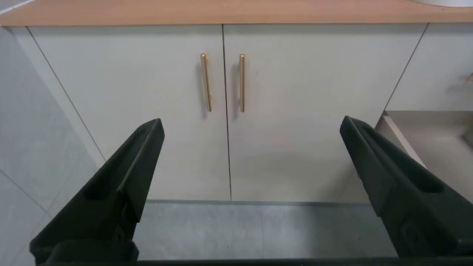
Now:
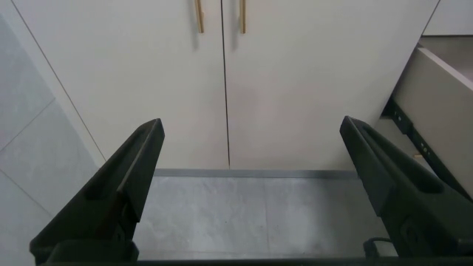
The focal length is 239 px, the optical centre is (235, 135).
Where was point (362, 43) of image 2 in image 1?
[339, 115]
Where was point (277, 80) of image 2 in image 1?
[271, 139]
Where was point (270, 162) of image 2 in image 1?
[266, 196]
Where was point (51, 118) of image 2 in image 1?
[83, 166]
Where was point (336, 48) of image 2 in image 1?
[318, 118]
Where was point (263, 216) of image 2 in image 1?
[260, 240]
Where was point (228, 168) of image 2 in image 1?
[230, 199]
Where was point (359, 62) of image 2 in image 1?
[337, 127]
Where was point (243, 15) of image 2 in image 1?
[242, 100]
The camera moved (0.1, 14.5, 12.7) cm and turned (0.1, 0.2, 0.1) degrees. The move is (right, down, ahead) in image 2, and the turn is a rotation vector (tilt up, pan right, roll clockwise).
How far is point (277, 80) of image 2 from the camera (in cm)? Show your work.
Same point in image 1: (271, 139)
Lens distortion: small
With the camera's turn undone = (271, 139) rotated by (-0.1, -0.2, -0.1) degrees = (270, 139)
Disparity in y = 139 - 80 = 59 px
Pixels from centre = 139 - 135 = 4 px
Depth = (focal length * move down - pixels from centre * move ahead) / disparity = (239 * 14.5 - 4 * 12.7) / 59 = (3465.5 - 50.8) / 59 = 3414.7 / 59 = 57.9 cm
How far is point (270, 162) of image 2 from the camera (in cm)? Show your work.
Same point in image 1: (266, 196)
Lens distortion: small
With the camera's turn undone = (266, 196) rotated by (-0.1, -0.2, -0.1) degrees = (265, 196)
Disparity in y = 196 - 162 = 34 px
Pixels from centre = 196 - 135 = 61 px
Depth = (focal length * move down - pixels from centre * move ahead) / disparity = (239 * 14.5 - 61 * 12.7) / 34 = (3465.5 - 774.7) / 34 = 2690.8 / 34 = 79.1 cm
